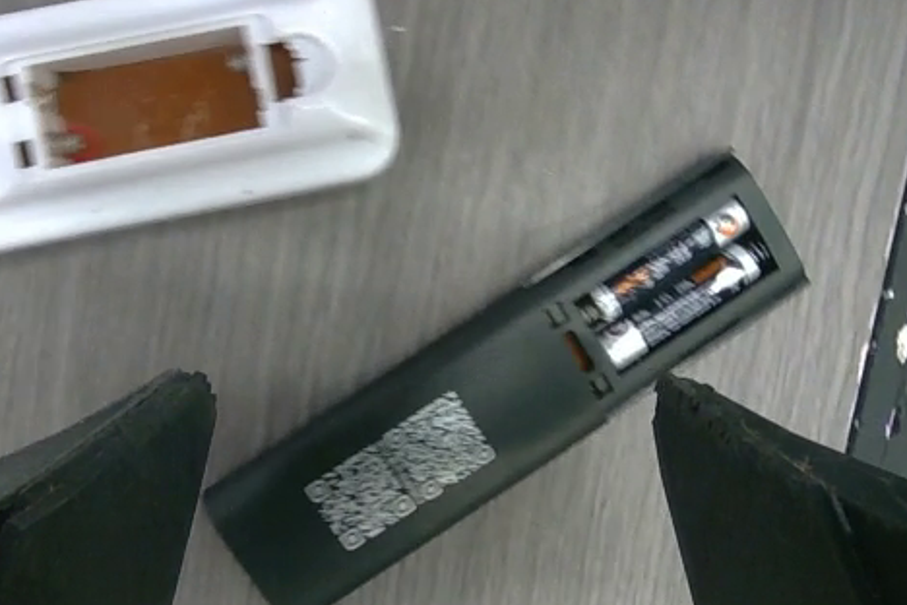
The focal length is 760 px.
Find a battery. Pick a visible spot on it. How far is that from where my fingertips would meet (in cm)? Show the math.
Where the fingertips would meet: at (432, 390), depth ≈ 14.9 cm
Battery: at (712, 233), depth ≈ 17.9 cm
Ahead = object depth - fingertip depth = 17.9 - 14.9 = 3.0 cm
Right of the fingertips ≈ 6.5 cm
Down from the fingertips ≈ -3.3 cm
Straight-line distance = √(ahead² + right² + down²) = √(3.0² + 6.5² + (-3.3)²) = 7.9 cm
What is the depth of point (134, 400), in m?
0.122
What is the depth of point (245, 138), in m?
0.158
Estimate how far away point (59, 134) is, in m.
0.159
